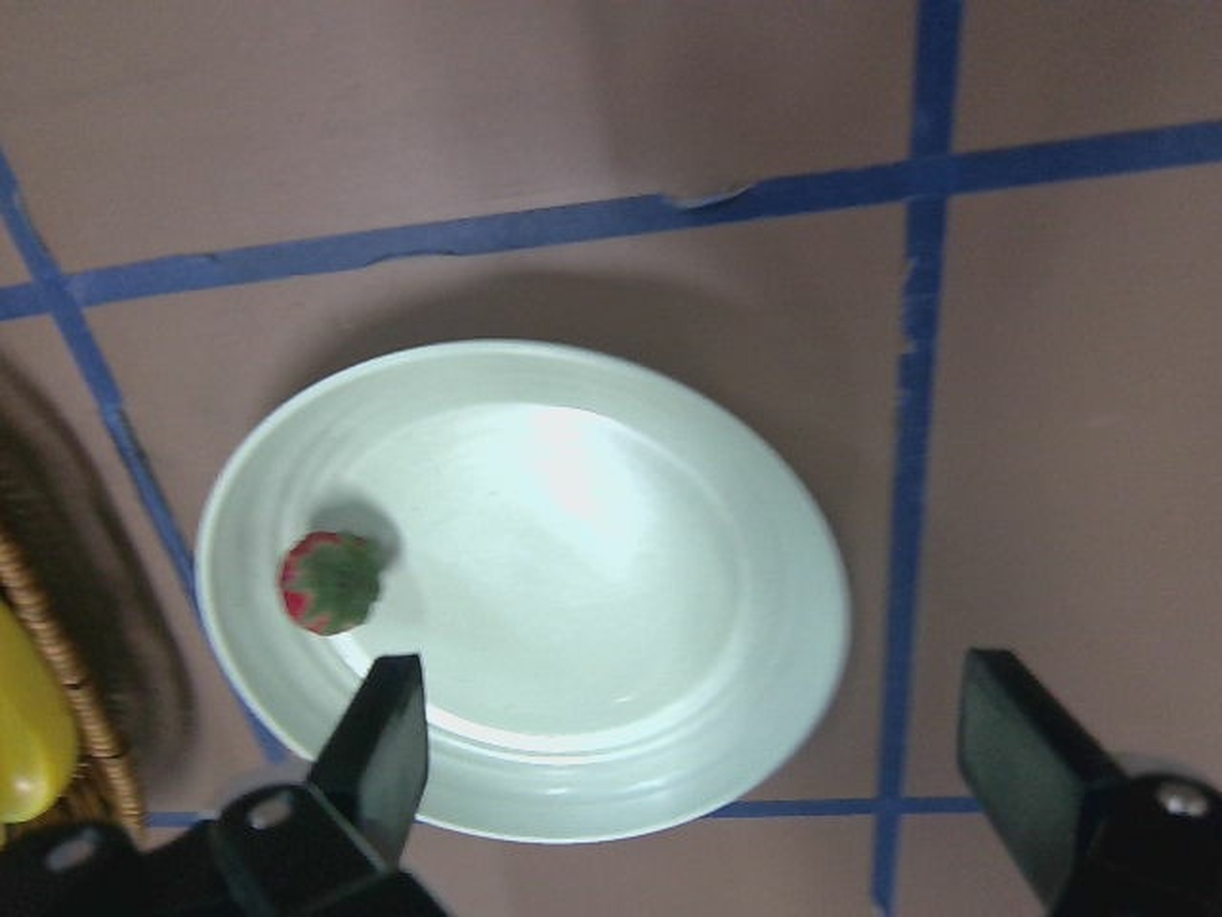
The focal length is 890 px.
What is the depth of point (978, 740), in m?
0.136
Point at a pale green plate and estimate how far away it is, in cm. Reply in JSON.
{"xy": [613, 554], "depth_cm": 27.5}
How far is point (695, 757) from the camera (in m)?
0.307
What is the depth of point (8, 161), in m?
0.232
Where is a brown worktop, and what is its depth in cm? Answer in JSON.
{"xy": [480, 115], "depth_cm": 21.5}
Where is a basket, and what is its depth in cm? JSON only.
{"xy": [88, 709], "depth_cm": 28.6}
